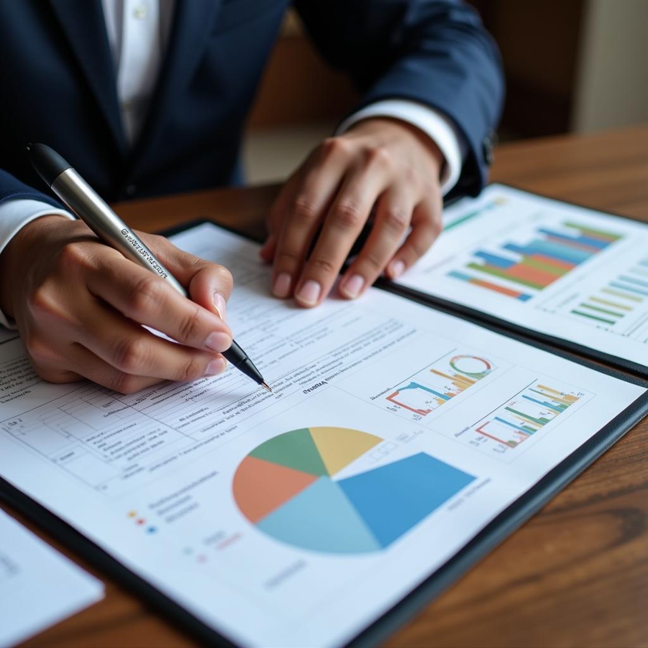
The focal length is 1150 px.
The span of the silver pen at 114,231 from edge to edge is 1.1 cm.
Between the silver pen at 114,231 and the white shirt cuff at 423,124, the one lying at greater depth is the white shirt cuff.
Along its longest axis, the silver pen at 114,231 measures 14.3 cm.
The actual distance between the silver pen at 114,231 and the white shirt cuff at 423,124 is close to 22.4 cm.
